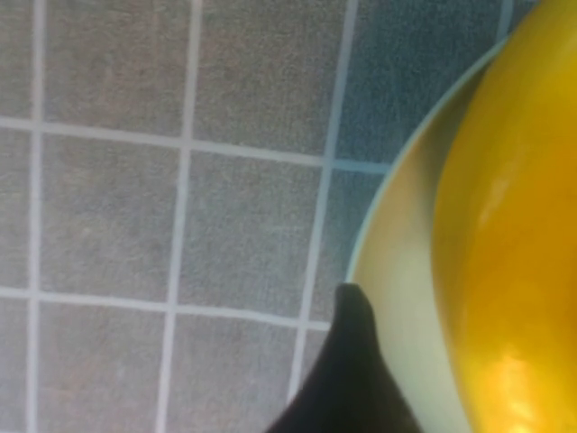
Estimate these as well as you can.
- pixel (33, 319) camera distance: 6.3 inches
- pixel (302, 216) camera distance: 6.2 inches
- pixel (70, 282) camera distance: 6.2 inches
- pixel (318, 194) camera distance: 6.1 inches
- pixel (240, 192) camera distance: 6.1 inches
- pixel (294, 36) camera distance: 5.6 inches
